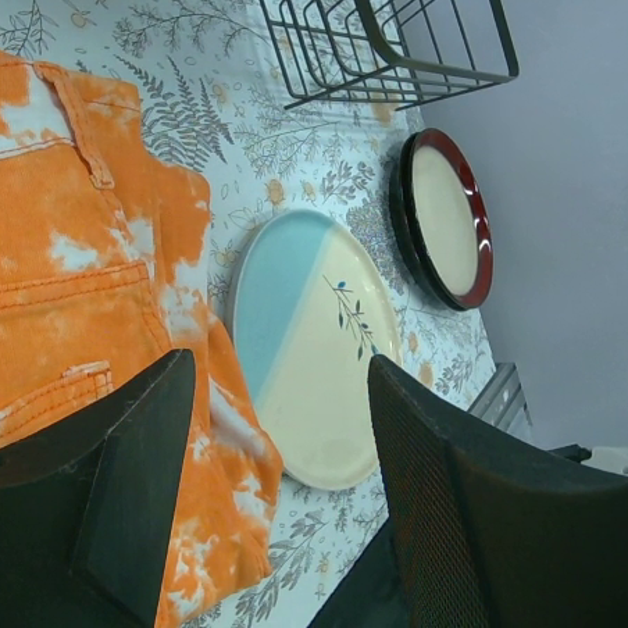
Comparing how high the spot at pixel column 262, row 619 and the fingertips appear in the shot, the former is lower.
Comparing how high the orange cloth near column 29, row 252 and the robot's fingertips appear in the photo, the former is higher.
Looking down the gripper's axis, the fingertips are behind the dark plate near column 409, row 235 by 30.3 centimetres.
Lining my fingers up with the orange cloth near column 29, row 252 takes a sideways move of 10.1 centimetres left.
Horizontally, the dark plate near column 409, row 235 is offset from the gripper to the right.
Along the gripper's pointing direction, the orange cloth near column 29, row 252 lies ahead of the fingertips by 7.3 centimetres.
